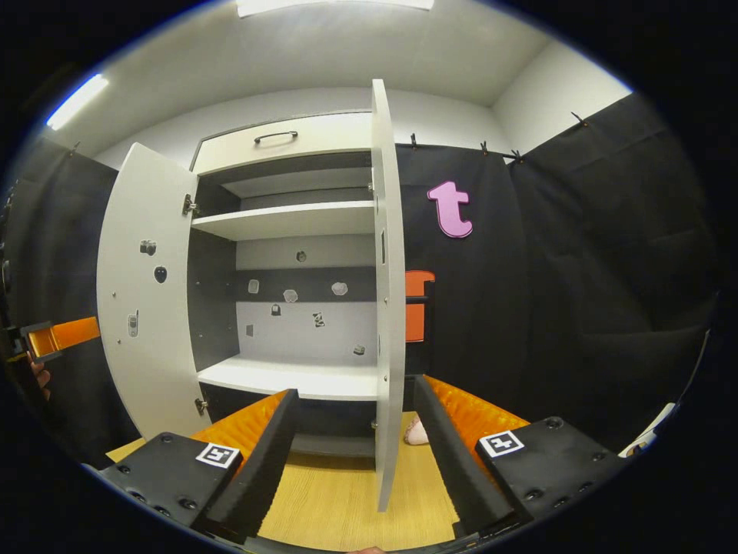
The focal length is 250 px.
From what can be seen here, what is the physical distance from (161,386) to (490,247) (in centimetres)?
50.3

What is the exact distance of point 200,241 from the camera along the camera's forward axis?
0.228 m

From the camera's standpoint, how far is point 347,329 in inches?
12.29

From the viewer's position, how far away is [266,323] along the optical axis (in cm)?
31.1

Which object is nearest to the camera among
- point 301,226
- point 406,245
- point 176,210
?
point 176,210

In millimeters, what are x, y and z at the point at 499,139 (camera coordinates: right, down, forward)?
(418, -487, 579)

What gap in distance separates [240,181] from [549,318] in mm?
509

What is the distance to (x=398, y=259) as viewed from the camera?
93 millimetres

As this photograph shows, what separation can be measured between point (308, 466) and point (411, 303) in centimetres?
32.8

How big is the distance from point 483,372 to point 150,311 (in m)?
0.483

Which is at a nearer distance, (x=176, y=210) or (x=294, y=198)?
(x=176, y=210)

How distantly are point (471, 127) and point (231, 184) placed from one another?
71.2cm

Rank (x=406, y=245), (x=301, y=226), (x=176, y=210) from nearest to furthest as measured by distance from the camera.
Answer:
(x=176, y=210), (x=301, y=226), (x=406, y=245)

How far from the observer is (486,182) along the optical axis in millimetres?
407

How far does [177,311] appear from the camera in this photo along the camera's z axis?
7.41 inches

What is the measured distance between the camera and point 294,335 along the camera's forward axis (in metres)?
0.311

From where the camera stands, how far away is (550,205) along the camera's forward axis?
322 mm

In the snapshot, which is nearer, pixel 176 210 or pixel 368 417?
pixel 176 210

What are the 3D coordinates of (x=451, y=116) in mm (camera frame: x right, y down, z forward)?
(270, -568, 584)

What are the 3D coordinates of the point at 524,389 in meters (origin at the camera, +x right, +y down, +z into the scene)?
(0.300, 0.235, 0.351)

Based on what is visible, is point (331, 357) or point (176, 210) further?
point (331, 357)

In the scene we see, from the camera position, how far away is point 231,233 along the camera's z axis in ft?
0.861

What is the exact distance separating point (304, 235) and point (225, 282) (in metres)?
0.128
